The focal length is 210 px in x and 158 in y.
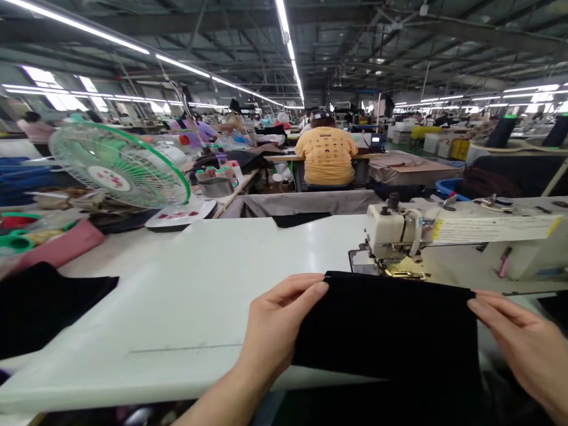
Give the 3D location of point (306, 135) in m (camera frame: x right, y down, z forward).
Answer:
(0.170, -0.773, 1.557)

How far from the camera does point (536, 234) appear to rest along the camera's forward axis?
259mm

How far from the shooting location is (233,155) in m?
1.507

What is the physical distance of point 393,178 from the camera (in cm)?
136.7

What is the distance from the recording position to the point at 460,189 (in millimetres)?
1029

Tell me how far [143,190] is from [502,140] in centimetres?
107.1

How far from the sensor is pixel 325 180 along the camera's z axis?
62.70 inches

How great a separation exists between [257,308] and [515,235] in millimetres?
424

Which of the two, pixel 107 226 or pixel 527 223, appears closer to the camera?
pixel 527 223

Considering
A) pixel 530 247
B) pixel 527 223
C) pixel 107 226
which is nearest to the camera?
pixel 527 223

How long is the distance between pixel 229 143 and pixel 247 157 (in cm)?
115.7

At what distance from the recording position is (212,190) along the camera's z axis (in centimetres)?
117.7

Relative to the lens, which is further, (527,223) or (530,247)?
(530,247)

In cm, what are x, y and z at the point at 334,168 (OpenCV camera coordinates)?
(36.9, -43.7, 149.6)

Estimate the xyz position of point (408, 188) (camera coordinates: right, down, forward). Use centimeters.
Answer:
(68.1, -17.8, 102.5)

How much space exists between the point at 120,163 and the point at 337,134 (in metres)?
1.254

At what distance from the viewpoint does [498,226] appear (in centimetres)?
26.2

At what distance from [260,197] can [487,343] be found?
104.9cm

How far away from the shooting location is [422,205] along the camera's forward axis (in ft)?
1.062

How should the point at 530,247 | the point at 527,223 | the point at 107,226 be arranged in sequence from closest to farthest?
the point at 527,223 → the point at 530,247 → the point at 107,226

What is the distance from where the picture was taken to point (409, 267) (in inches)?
17.03

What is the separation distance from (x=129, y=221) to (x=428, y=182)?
64.68 inches
